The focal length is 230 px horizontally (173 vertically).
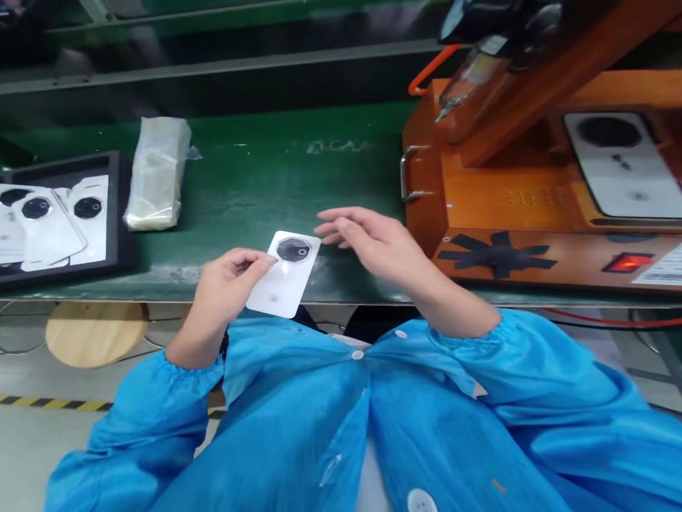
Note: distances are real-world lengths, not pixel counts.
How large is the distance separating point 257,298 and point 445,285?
227 mm

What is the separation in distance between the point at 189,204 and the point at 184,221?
0.153 ft

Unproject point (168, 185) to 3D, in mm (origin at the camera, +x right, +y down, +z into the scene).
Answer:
(-271, -153, 308)

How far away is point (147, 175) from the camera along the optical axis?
30.1cm

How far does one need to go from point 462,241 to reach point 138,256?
1.493 feet

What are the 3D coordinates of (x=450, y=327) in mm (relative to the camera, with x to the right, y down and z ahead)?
(103, 95, 264)

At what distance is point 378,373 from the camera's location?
31.1 cm

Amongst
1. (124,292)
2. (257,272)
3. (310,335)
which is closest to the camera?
(257,272)

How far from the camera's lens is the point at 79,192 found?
0.936 feet

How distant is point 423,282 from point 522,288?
232 millimetres

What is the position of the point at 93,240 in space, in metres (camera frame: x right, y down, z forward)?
(-0.388, -0.035, 0.272)

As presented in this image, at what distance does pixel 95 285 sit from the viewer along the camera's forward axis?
277 mm

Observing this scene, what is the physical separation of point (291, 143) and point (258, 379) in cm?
55.4

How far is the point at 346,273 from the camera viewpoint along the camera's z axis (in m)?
0.367

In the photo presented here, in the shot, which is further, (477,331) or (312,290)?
(312,290)

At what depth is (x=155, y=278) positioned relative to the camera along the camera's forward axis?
296mm

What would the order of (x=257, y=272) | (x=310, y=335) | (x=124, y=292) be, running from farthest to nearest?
(x=310, y=335)
(x=124, y=292)
(x=257, y=272)

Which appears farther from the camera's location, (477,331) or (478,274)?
(478,274)

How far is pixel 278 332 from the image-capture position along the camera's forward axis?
0.424 m

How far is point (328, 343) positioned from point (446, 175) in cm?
35.4

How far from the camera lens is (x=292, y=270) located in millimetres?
337

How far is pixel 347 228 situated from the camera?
0.259 meters

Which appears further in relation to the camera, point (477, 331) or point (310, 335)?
point (310, 335)
